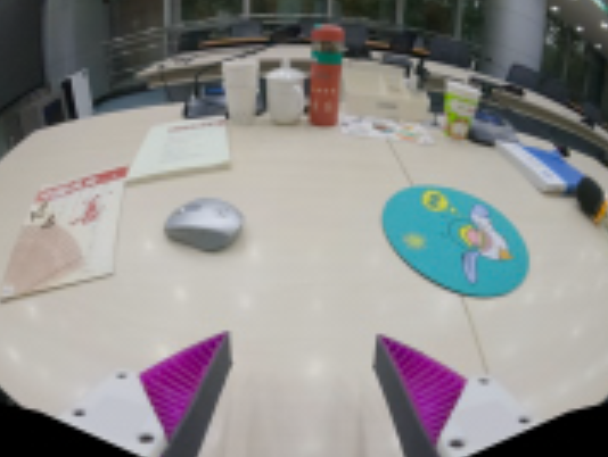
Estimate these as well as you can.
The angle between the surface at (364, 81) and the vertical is 56 deg.
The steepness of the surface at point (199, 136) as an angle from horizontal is 0 deg.
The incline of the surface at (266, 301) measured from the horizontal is 0 deg.
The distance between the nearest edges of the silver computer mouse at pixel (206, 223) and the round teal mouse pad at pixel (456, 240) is 17 cm.
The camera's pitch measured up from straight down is 50 deg.
